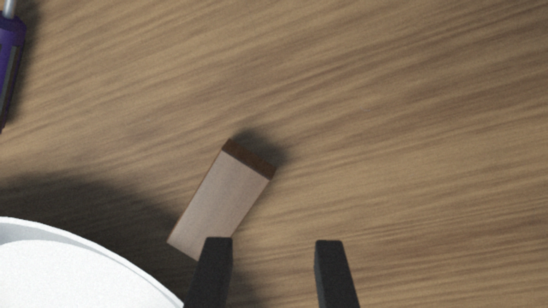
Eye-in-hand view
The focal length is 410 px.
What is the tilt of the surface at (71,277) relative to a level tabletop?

0°

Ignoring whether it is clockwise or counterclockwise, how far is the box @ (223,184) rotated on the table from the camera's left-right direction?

59°

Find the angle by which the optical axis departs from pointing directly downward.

27°

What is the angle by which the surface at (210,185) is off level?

0°

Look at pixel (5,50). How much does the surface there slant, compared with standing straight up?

38°

